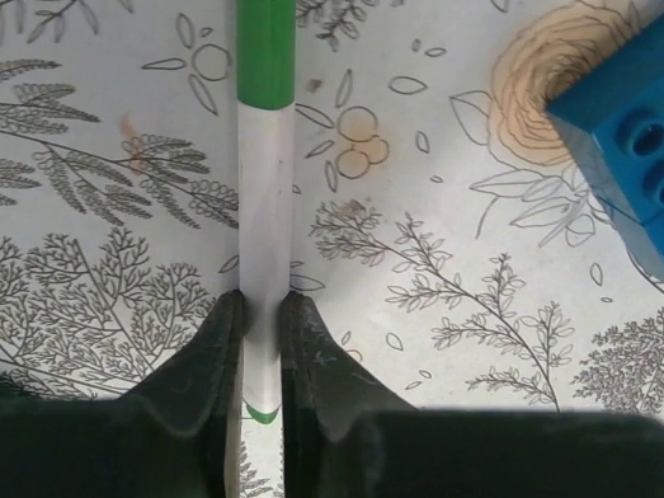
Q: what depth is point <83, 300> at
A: about 13.9 cm
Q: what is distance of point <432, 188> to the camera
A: about 14.3 cm
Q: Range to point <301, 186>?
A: about 13.5 cm
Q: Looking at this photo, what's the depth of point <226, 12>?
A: about 11.2 cm
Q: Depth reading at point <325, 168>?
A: about 13.4 cm
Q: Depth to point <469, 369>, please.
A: about 17.8 cm
